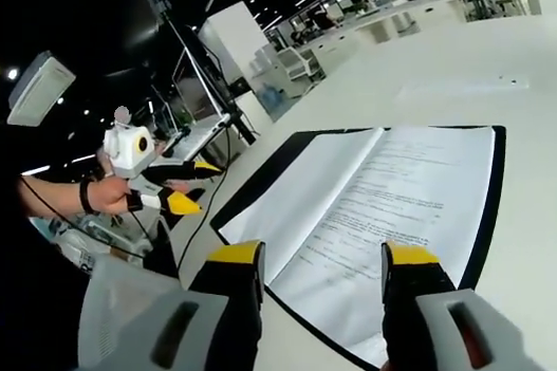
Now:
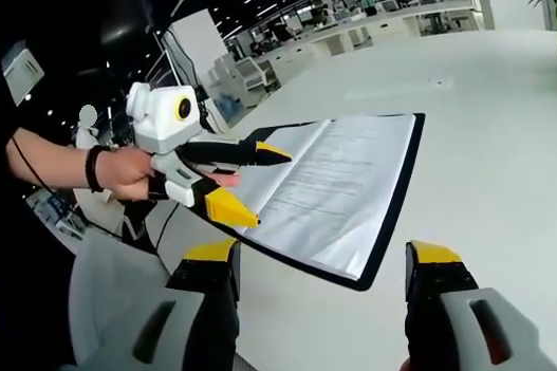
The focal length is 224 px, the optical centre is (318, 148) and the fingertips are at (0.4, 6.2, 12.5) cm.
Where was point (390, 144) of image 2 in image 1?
[468, 169]
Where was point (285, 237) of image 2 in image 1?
[322, 306]
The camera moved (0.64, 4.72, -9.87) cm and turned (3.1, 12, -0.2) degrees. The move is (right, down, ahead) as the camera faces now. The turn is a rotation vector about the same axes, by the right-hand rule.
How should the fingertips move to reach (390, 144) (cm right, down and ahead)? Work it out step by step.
In image 1: (468, 169)
Lens distortion: too large to triangulate
Estimated depth ≈ 34.0 cm
Right of the camera ≈ 11.3 cm
Down from the camera ≈ -0.7 cm
From the fingertips = (right, down, depth) - fingertips = (11.3, -0.7, 34.0) - (0.4, 6.2, 12.5) = (10.9, -6.9, 21.5) cm
If I closed now, would that point be between the fingertips? no
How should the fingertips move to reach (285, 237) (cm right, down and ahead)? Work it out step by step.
In image 1: (322, 306)
Lens distortion: too large to triangulate
Estimated depth ≈ 26.5 cm
Right of the camera ≈ -4.1 cm
Down from the camera ≈ 11.2 cm
From the fingertips = (right, down, depth) - fingertips = (-4.1, 11.2, 26.5) - (0.4, 6.2, 12.5) = (-4.5, 5.0, 14.0) cm
If I closed now, would that point be between the fingertips? no
